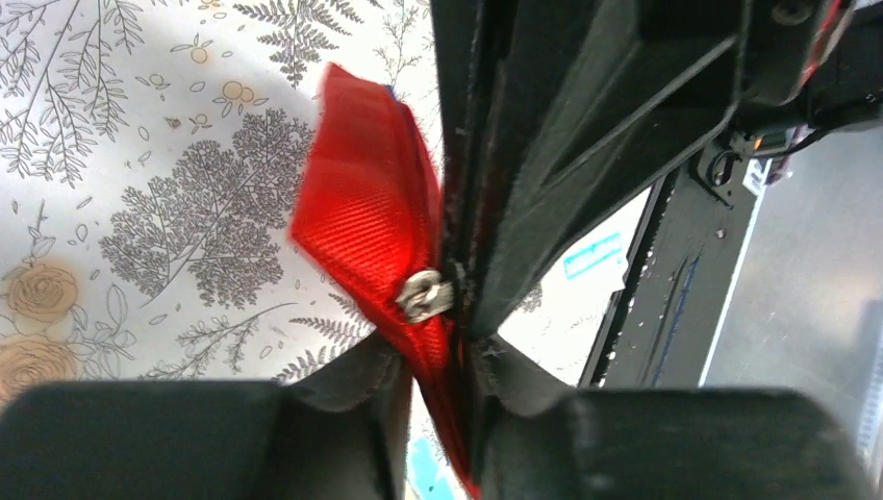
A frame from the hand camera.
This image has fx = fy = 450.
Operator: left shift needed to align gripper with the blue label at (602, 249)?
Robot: No.
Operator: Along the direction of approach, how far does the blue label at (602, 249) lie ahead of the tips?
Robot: 15.1 cm.
